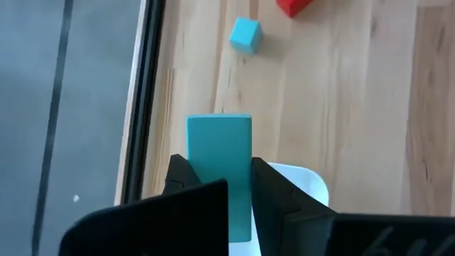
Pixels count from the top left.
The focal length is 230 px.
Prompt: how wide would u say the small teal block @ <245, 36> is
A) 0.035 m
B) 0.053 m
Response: A

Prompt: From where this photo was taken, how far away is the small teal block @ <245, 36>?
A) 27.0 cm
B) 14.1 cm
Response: A

